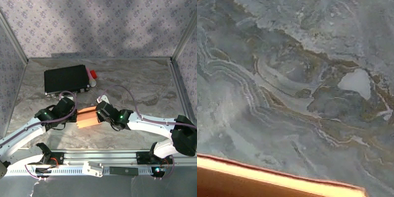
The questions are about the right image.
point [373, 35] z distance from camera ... 251 mm
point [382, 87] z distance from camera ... 234 mm
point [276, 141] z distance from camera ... 234 mm
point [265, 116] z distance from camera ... 242 mm
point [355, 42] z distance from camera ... 251 mm
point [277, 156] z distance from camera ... 229 mm
